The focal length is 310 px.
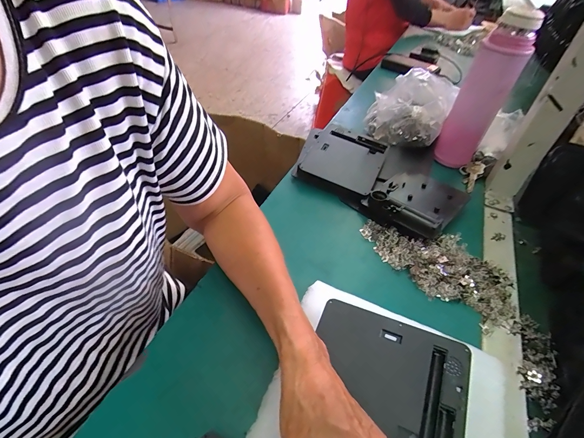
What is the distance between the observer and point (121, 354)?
1.086 feet

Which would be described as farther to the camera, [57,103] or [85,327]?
[85,327]

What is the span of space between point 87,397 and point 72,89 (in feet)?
0.901

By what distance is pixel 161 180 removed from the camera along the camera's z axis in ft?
0.926

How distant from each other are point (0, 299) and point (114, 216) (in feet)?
0.269

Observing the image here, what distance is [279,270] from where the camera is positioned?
0.299 meters

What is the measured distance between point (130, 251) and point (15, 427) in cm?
15.0

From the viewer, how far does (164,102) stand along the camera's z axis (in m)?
0.246

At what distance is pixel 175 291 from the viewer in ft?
1.467

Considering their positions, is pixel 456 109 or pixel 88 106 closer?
pixel 88 106

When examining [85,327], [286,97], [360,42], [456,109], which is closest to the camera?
[85,327]

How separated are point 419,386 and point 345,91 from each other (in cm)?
136.6

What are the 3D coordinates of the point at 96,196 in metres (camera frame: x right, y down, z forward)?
(-0.137, -0.016, 0.216)

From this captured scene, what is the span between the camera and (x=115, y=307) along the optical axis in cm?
29.1

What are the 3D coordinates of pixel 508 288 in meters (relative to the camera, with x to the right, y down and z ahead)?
(0.263, 0.085, 0.374)

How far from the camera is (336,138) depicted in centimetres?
52.6

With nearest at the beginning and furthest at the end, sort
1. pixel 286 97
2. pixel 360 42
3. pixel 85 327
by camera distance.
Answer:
pixel 85 327
pixel 360 42
pixel 286 97

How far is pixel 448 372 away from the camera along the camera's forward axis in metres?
0.269

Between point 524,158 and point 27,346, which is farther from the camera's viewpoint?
point 524,158

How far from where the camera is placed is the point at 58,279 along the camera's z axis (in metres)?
0.214

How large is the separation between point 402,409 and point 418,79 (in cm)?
48.3

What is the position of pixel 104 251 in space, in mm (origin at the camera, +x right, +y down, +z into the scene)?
(-143, 24, 234)

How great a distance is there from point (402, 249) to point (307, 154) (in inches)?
9.05
